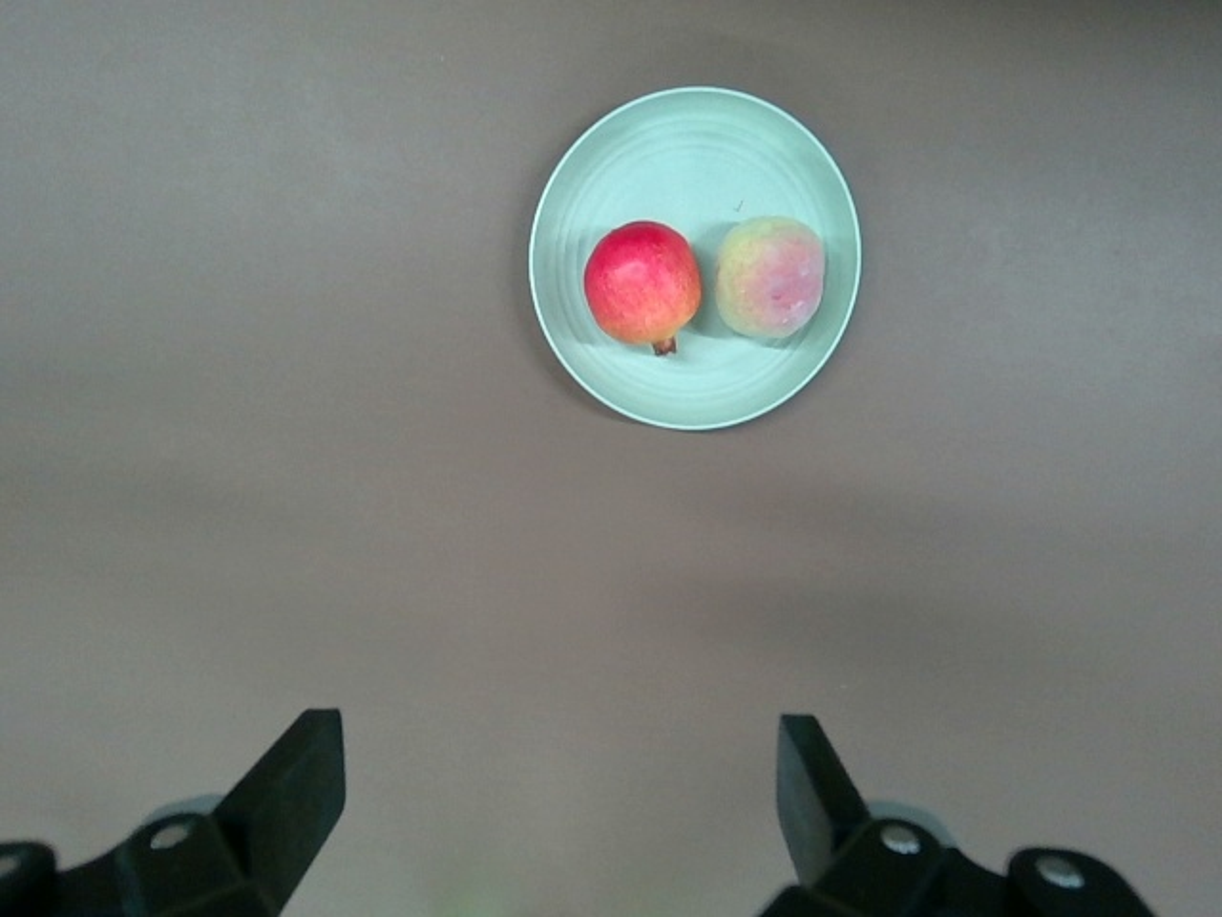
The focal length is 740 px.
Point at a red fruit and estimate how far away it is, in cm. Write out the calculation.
Location: (642, 276)
Edges: (615, 336), (671, 230)
Size in pixels = sqrt((671 - 615)^2 + (336 - 230)^2) = 120 px
True size: about 7.4 cm
Distance = focal length * true size / size in pixels = 740 * 7.4 / 120 = 45.6 cm
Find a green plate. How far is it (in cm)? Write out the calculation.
Location: (697, 161)
Edges: (695, 88), (695, 428)
Size in pixels = 428 - 88 = 340 px
True size: about 22.7 cm
Distance = focal length * true size / size in pixels = 740 * 22.7 / 340 = 49.4 cm
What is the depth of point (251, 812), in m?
0.11
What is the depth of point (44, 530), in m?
0.56
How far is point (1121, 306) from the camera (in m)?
0.53
